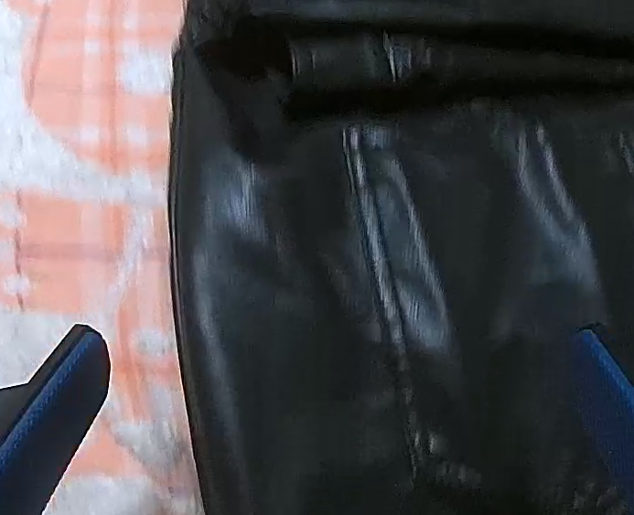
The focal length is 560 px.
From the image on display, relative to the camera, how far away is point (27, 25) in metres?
0.239

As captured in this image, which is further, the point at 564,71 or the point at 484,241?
the point at 564,71

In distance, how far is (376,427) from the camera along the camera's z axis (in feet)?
0.525

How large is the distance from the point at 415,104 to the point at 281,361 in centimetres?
11.8

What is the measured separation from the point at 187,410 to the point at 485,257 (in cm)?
10.8

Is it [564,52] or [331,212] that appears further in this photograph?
[564,52]

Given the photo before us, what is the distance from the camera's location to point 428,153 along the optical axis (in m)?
0.201

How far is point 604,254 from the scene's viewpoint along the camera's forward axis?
7.60 inches

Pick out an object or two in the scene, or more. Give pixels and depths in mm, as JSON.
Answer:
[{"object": "jacket", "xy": [518, 191], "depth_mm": 198}]

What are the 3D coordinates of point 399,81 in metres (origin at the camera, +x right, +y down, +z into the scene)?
(0.034, -0.071, 0.220)

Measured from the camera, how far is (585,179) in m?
0.207

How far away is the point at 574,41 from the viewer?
0.236 m

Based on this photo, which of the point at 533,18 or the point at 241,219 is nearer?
the point at 241,219

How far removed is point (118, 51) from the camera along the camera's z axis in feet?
0.770

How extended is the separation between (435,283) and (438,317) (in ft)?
0.039

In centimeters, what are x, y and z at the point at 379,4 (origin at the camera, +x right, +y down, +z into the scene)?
(2.6, -10.5, 21.6)

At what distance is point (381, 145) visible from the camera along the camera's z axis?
20.2 cm

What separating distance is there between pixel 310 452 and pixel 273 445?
0.011 metres
